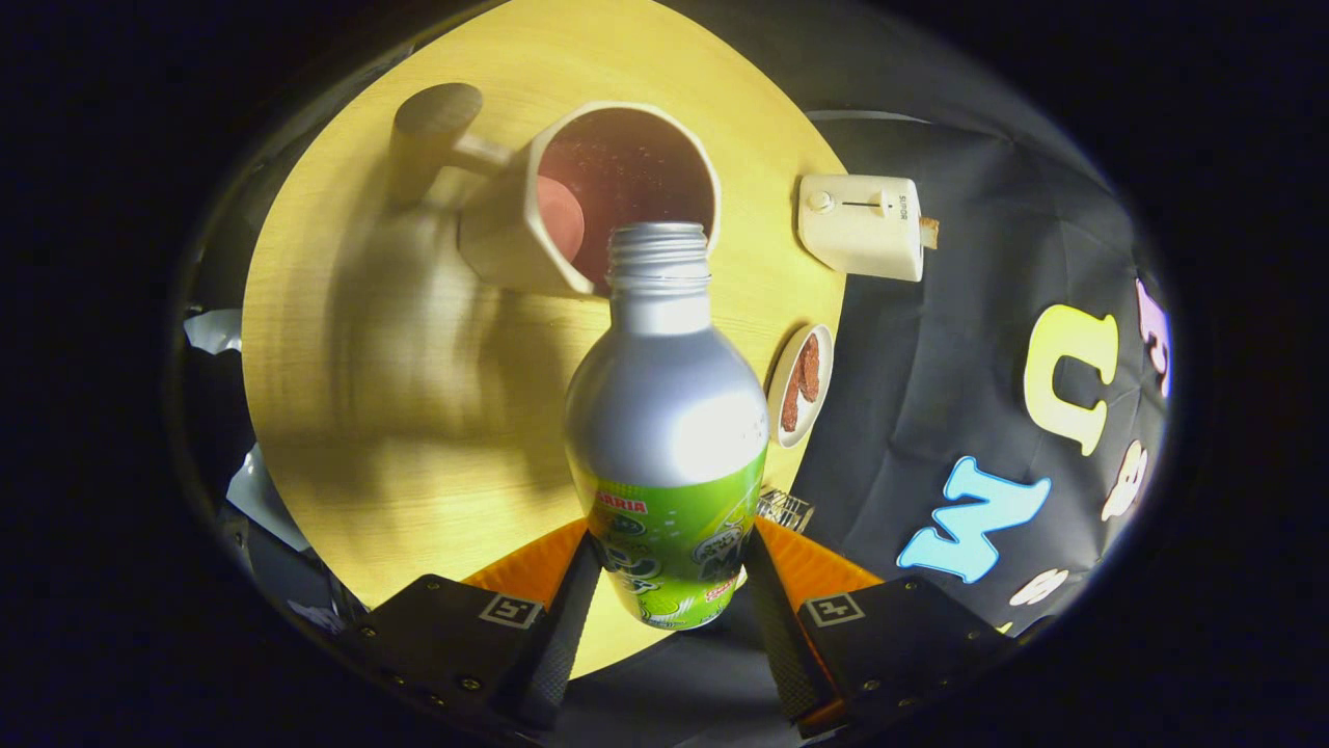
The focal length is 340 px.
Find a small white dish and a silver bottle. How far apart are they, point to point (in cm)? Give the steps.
Small white dish: pixel (786, 437), depth ≈ 49.5 cm
Silver bottle: pixel (667, 427), depth ≈ 8.2 cm
Gap across the image ≈ 18.9 cm
Depth gap = 49.5 - 8.2 = 41.3 cm
Total distance = sqrt(gap across the image^2 + depth gap^2) = sqrt(18.9^2 + 41.3^2) = 45.4 cm
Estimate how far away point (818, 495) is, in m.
0.708
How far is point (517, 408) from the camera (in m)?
0.228
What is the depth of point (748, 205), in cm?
32.9
